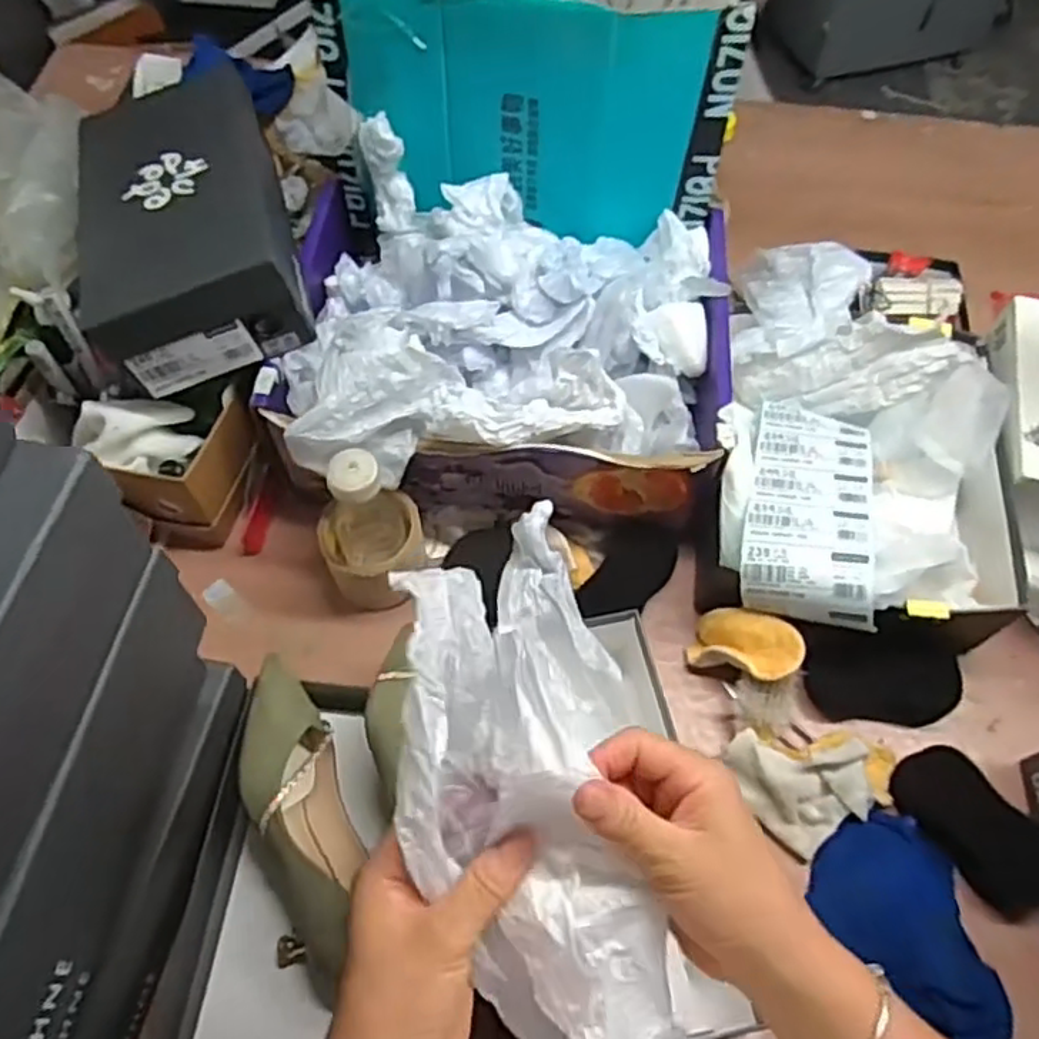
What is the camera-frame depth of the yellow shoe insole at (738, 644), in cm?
69.9
